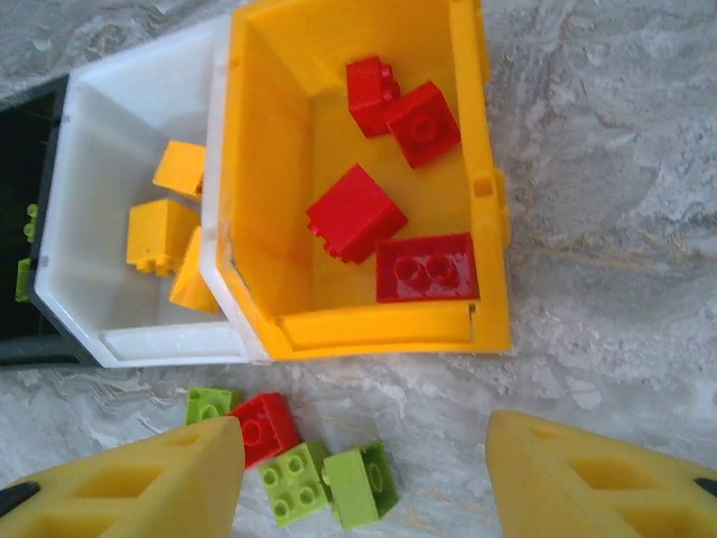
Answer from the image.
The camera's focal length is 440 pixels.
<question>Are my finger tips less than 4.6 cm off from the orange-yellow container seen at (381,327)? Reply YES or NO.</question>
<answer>NO</answer>
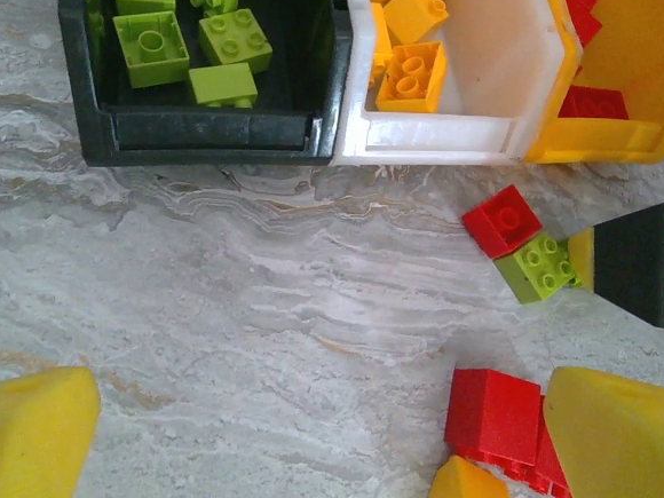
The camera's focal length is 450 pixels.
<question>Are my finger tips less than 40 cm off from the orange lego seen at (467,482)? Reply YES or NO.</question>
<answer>YES</answer>
